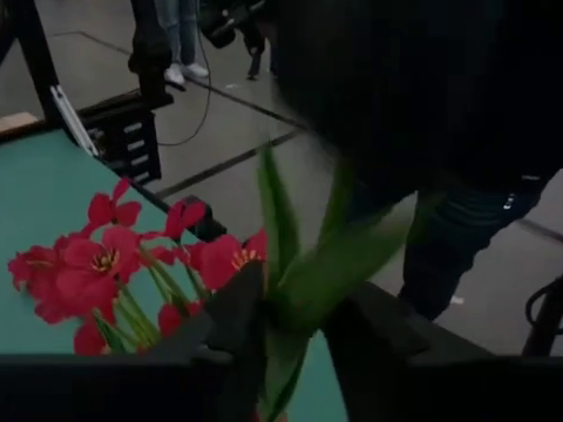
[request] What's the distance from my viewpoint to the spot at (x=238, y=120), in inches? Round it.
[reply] ~114 inches
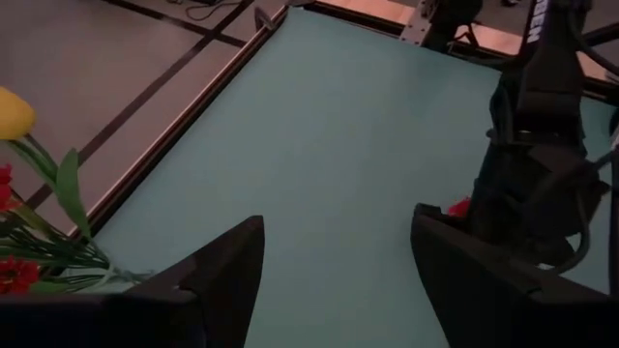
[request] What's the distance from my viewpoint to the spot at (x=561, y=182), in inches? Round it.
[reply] ~11 inches
